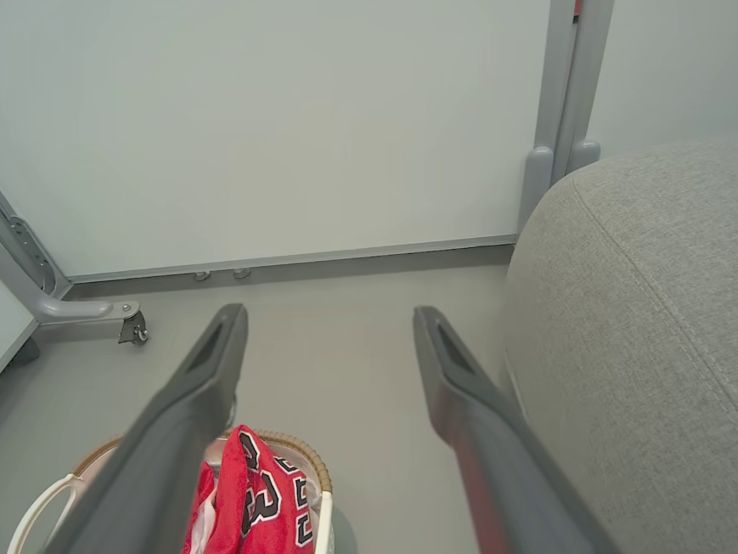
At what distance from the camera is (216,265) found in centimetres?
80.9

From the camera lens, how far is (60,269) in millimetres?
814

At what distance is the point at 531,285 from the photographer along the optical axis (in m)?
0.417

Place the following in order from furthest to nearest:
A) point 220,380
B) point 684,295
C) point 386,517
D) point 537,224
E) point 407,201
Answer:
point 407,201, point 386,517, point 537,224, point 684,295, point 220,380

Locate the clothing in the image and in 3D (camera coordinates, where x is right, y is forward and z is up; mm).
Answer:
[256,513], at (-104, 373, -219)

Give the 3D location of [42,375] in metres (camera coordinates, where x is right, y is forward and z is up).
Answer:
(-0.626, 0.725, -0.191)

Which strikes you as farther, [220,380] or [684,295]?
[684,295]

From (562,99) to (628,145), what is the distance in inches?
5.16

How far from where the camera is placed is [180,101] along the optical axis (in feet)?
1.997

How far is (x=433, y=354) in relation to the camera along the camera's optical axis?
0.093 m

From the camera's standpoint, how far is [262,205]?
0.723 metres

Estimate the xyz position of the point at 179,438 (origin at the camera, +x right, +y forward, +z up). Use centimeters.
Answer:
(-3.3, 6.9, -2.8)

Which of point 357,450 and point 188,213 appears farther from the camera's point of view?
point 188,213

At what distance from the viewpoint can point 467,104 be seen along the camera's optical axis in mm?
625

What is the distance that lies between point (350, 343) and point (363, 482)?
234mm

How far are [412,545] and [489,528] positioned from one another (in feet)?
1.565

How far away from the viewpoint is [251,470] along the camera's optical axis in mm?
398

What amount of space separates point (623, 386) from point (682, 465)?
0.185 ft
